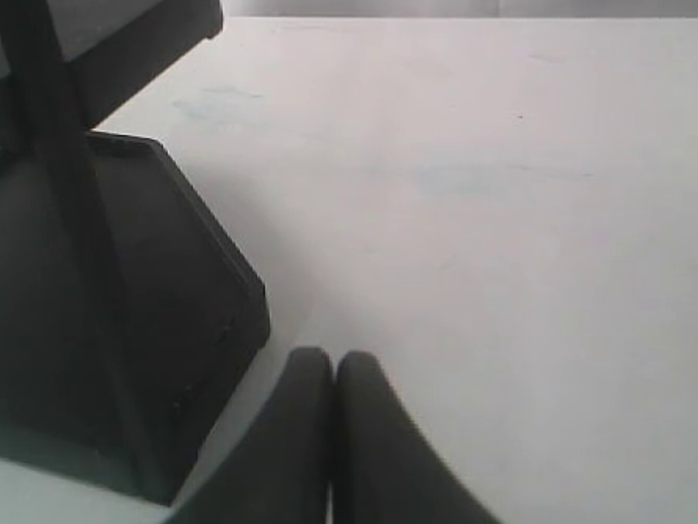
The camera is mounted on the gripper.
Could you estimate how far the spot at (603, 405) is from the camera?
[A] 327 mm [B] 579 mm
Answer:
A
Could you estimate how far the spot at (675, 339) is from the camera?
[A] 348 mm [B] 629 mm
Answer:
A
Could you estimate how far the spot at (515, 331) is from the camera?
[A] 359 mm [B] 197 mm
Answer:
A
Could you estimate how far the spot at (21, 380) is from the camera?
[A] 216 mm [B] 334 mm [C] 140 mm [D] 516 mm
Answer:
B
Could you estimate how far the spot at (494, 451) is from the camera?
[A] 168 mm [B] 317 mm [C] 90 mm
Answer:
B
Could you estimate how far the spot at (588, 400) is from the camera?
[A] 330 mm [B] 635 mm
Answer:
A
